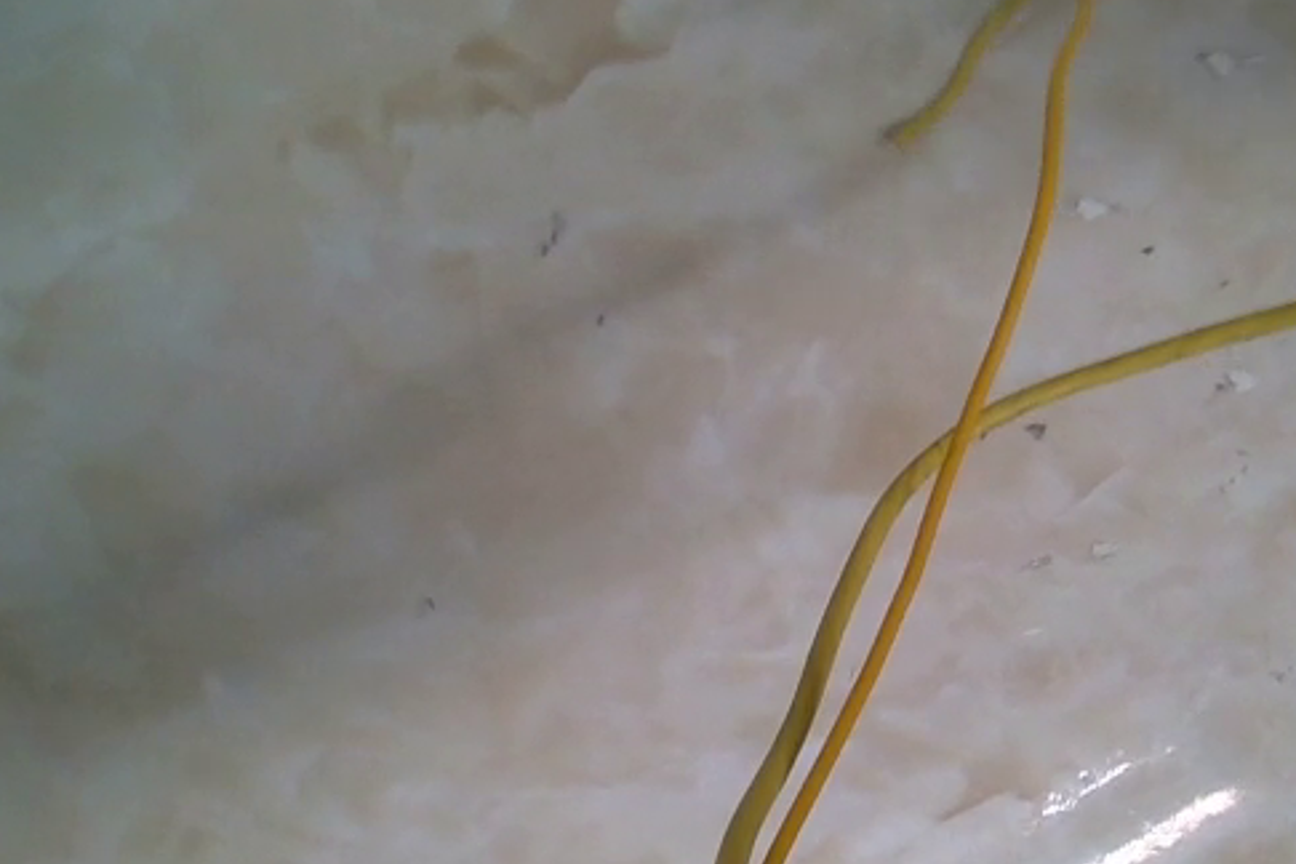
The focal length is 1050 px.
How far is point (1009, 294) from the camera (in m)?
0.242
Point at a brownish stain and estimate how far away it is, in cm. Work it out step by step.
Location: (524, 68)
Endpoints: (383, 119), (621, 4)
Apparent size = √((621 - 383)² + (119 - 4)²) = 264 px
Physical size ≈ 5.8 cm
Depth = focal length · physical size / apparent size = 1050 · 5.8 / 264 = 23.1 cm
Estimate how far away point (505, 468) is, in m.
0.223
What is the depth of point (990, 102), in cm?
24.3
